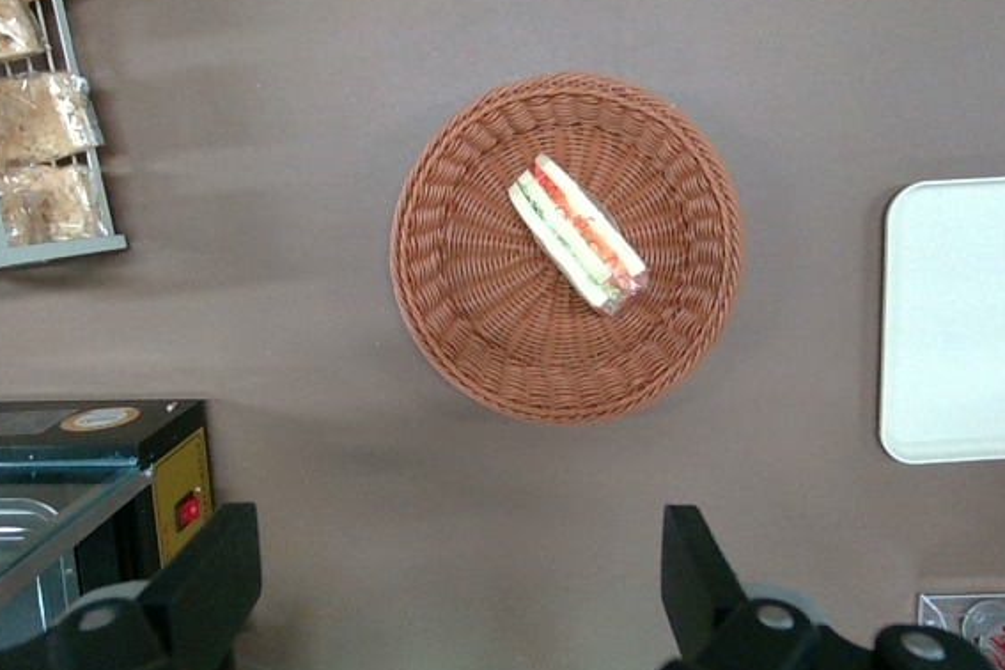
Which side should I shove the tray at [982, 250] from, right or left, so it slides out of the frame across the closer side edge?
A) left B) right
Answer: A) left
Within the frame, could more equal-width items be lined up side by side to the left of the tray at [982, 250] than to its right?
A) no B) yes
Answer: B) yes
